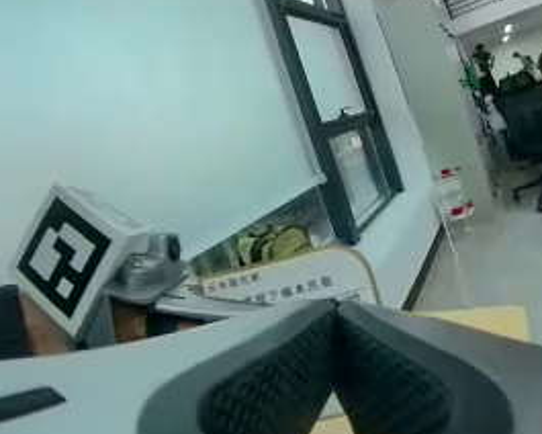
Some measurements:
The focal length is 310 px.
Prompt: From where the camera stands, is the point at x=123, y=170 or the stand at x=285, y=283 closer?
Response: The stand at x=285, y=283.

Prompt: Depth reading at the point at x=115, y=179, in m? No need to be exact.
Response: 1.0 metres.

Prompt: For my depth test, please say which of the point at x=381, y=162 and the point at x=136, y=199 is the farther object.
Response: The point at x=381, y=162.

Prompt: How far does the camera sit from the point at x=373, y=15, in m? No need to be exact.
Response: 1.9 metres.

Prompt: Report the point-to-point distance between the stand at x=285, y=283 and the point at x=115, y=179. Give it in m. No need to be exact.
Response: 0.9 metres.

